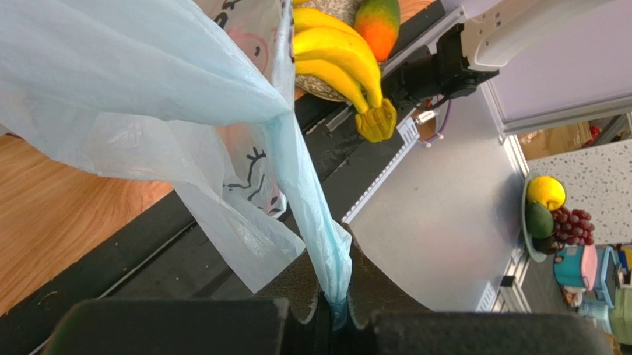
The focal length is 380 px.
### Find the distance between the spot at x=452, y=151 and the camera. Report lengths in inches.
Approx. 27.2 in.

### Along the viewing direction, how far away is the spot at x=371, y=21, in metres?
Approx. 0.498 m.

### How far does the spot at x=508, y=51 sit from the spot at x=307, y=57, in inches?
Approx. 9.7 in.

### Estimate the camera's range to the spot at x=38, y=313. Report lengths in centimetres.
Approx. 28.7 cm.

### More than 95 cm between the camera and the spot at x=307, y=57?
Nope.

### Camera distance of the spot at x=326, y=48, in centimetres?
Approx. 39.7 cm.

